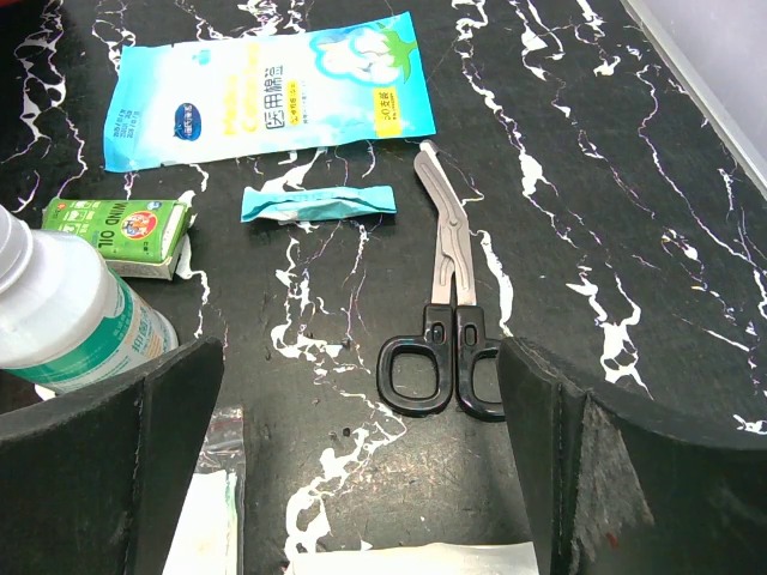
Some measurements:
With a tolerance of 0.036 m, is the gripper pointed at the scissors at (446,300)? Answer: No
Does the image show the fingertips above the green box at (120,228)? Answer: No.
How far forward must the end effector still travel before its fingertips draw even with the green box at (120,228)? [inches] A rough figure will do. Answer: Approx. 3 in.
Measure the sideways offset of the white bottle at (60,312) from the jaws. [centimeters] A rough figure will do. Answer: Best guess: 9 cm left.
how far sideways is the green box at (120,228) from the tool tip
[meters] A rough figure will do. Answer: About 0.11 m left.
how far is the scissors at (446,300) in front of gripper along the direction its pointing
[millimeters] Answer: Approx. 46 mm.
